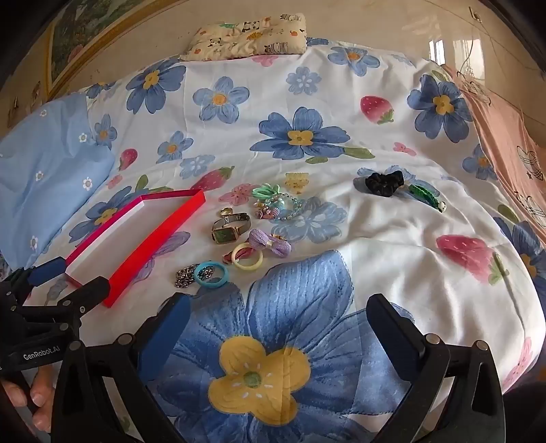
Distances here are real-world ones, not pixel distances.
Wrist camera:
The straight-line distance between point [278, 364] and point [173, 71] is 82.6 centimeters.
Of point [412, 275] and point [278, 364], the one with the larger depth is point [412, 275].
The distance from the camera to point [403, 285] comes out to 17.8 centimeters.
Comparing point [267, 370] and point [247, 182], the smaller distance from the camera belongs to point [267, 370].
